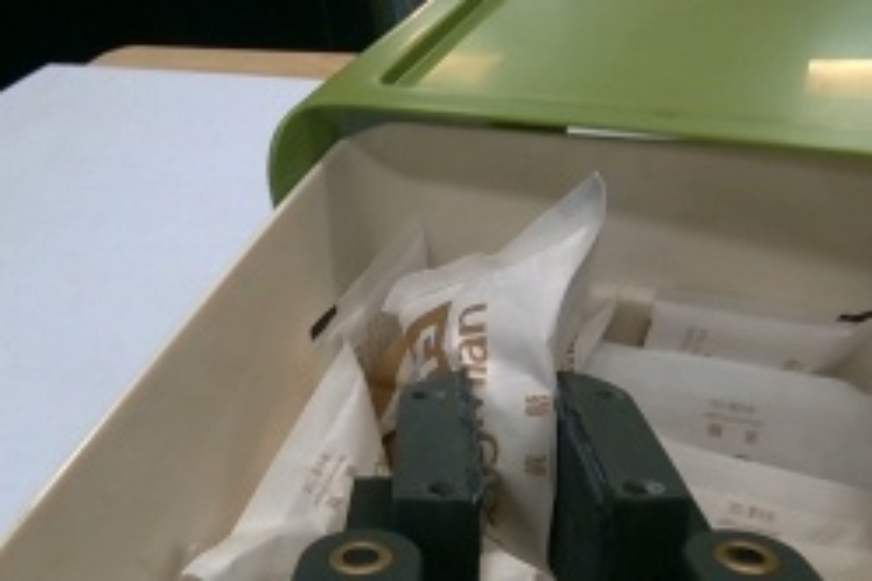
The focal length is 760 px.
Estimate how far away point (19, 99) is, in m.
0.543
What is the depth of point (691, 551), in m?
0.072
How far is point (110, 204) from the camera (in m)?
0.412
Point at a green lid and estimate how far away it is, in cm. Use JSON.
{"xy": [863, 64], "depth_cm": 14.6}
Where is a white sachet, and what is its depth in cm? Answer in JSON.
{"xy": [702, 323], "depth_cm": 16.9}
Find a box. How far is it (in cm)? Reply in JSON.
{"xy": [789, 211], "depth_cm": 15.3}
